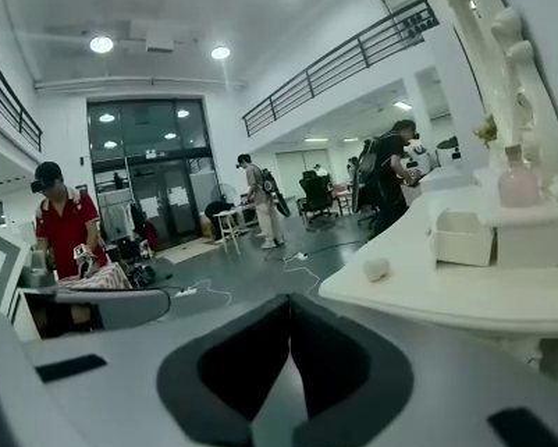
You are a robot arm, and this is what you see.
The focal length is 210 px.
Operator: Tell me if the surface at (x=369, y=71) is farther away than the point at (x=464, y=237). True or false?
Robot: True
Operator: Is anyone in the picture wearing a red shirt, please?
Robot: Yes, someone on the left.
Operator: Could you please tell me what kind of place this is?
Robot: It is a large, bright indoor room with a high ceiling and a railed upper level.
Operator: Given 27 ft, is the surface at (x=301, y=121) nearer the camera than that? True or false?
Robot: True
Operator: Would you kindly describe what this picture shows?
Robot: A wrist or gripper camera looks out past dark gripper jaws at several people working at tables in a spacious room, with a white dressing-table-like piece of furniture on the right.
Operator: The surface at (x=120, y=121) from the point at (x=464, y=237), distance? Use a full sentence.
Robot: A string stretched from the surface at (x=120, y=121) to the point at (x=464, y=237) would measure 20.8 ft.
